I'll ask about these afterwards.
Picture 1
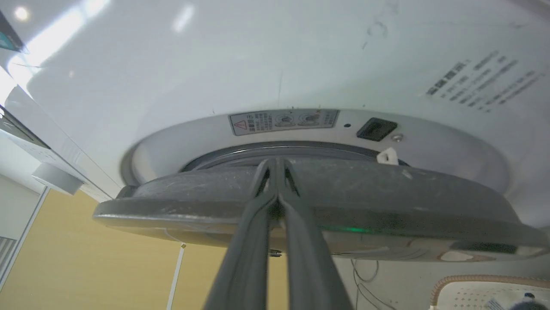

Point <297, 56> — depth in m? approximately 0.09 meters
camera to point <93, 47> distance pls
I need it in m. approximately 0.09 meters
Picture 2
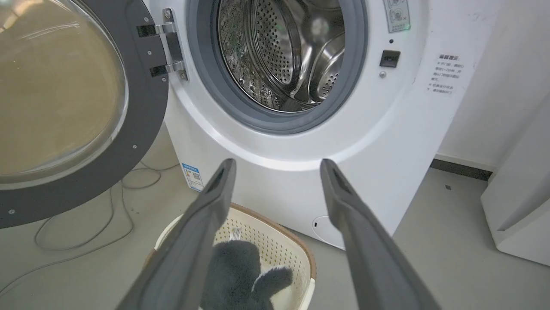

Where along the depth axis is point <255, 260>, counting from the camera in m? approximately 0.44 meters
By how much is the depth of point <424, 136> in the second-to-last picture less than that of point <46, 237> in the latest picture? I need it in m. 0.44 meters
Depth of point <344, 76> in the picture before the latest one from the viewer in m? approximately 0.10 meters
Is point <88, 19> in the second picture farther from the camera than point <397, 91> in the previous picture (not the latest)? yes
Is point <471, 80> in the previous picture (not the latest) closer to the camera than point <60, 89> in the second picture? yes
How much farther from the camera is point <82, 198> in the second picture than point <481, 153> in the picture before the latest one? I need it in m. 0.23 meters
